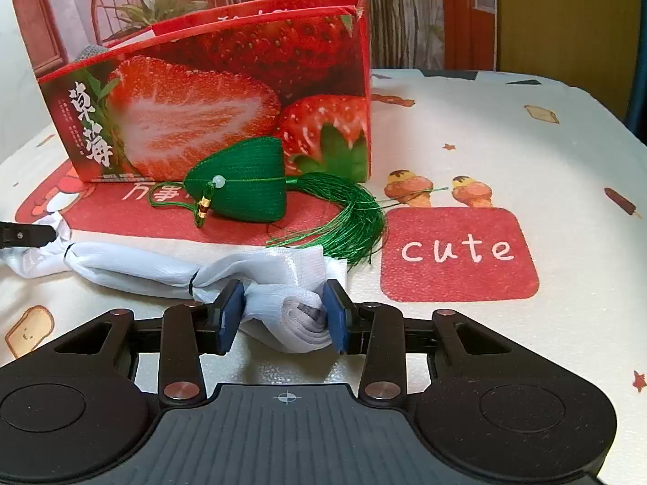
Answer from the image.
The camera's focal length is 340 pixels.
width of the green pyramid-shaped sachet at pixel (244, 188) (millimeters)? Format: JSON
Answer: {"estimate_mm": 72}
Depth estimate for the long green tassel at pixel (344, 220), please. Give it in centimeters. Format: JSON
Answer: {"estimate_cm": 22.3}
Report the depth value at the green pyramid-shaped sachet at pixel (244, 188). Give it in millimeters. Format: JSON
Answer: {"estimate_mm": 223}
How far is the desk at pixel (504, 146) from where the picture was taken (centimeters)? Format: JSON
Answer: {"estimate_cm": 27.0}
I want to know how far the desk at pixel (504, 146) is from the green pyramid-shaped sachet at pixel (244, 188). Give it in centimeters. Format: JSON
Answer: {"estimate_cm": 24.1}
